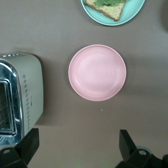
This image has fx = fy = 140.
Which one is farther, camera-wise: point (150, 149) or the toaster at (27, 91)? Point (150, 149) is further.
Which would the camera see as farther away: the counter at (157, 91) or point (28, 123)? The counter at (157, 91) is farther.
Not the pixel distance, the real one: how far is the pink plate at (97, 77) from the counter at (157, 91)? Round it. Looks like 23cm.
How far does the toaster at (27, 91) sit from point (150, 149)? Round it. They're about 54cm apart.
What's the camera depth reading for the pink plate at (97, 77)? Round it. 49cm.
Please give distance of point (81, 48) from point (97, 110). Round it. The distance is about 24cm.
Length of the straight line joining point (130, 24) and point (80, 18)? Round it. It comes to 17cm.
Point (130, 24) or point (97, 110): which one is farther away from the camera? Point (97, 110) lies farther out.
